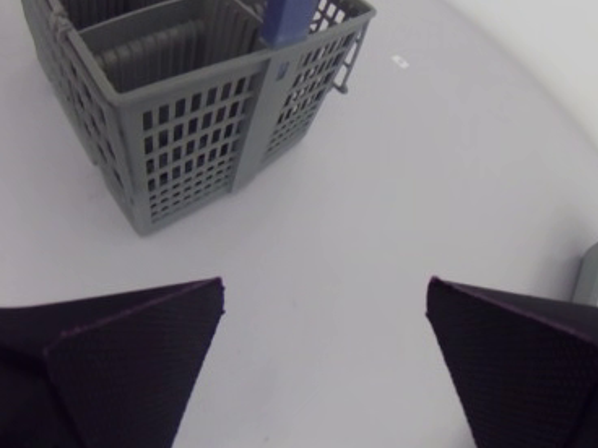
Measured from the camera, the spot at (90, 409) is 4.8 centimeters away.
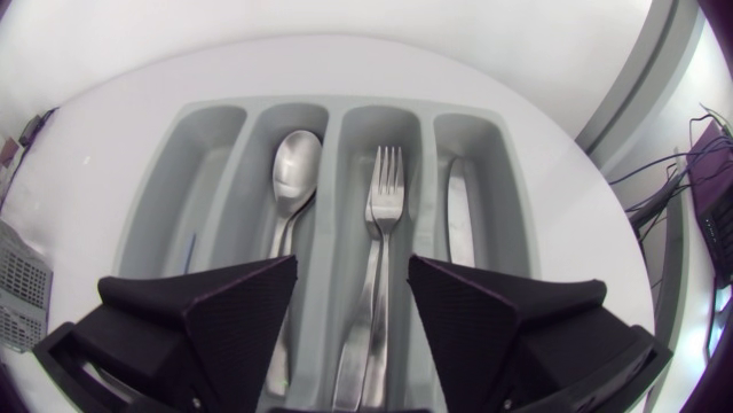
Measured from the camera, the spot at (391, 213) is 19.1 centimeters away.
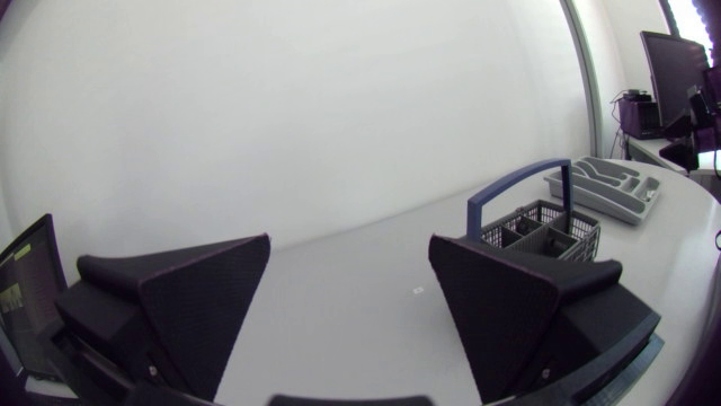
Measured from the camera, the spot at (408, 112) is 77.3 centimeters away.
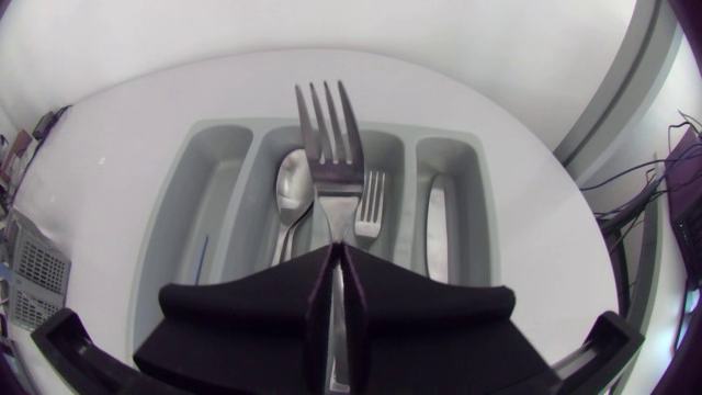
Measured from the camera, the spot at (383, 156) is 21.7 centimeters away.
